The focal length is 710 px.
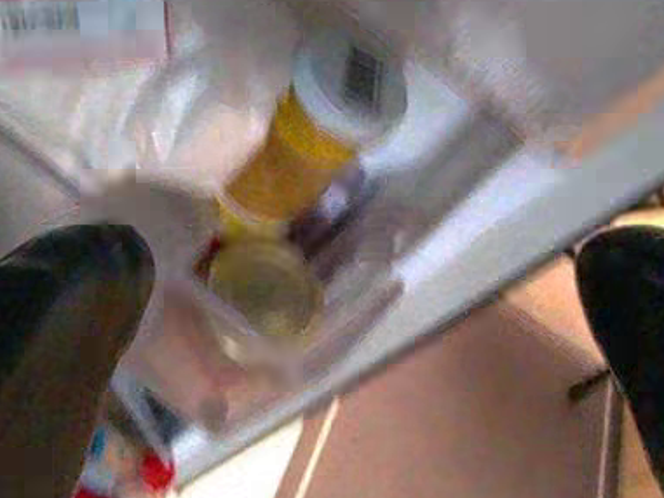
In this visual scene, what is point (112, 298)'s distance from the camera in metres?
0.09

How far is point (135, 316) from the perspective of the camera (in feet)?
0.32

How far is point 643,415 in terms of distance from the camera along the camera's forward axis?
3.56 inches

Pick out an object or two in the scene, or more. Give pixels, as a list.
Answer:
- yellow-capped bottle (288, 152)
- white labelled bag (93, 23)

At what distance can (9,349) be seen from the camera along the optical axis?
65 mm

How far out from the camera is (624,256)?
0.09 metres

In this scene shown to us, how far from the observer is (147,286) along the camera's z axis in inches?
3.94

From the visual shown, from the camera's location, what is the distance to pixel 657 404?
87 millimetres

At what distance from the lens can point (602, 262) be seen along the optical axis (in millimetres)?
97
